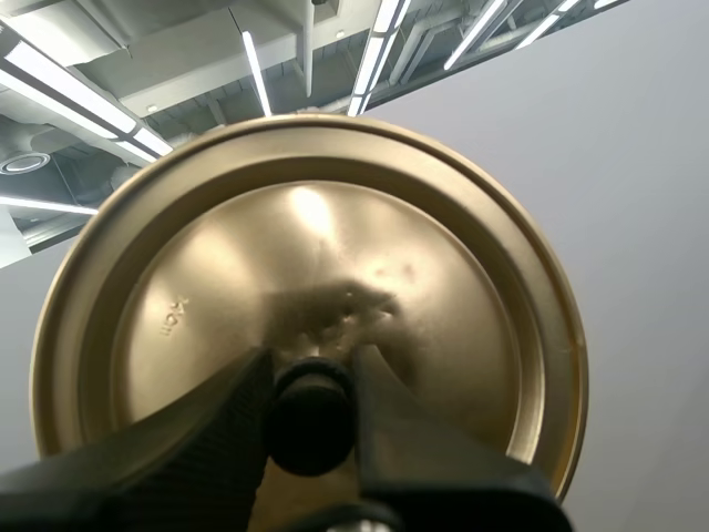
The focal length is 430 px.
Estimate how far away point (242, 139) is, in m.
0.149
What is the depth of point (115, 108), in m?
2.842
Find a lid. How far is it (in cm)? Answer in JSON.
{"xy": [301, 235], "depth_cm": 15.2}
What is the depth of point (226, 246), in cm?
15.2
